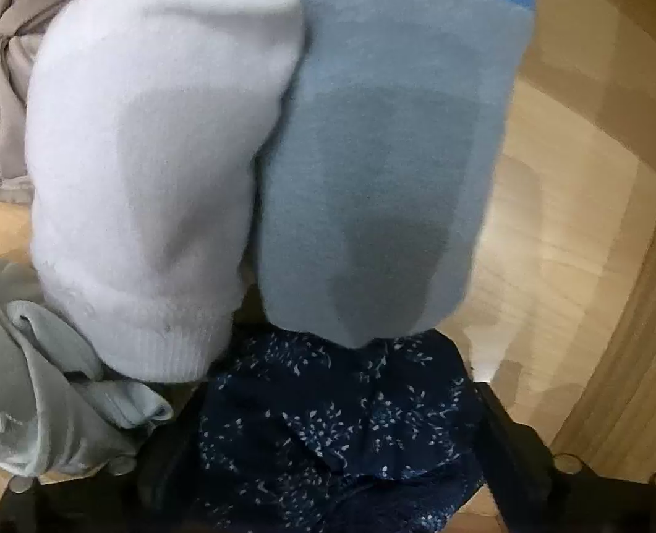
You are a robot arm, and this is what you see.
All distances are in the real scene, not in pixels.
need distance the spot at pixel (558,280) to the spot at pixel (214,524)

The distance is about 0.162 meters.

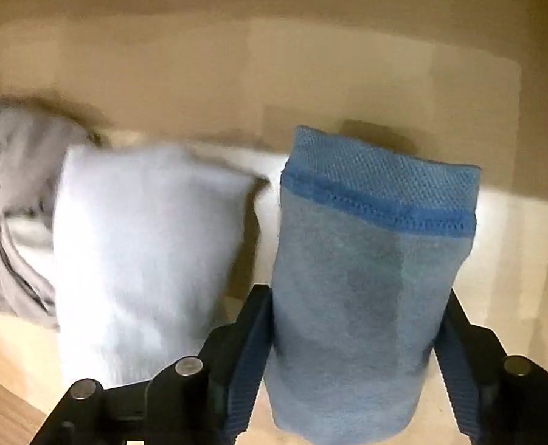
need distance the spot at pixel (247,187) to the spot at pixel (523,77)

The distance is about 0.126 meters.

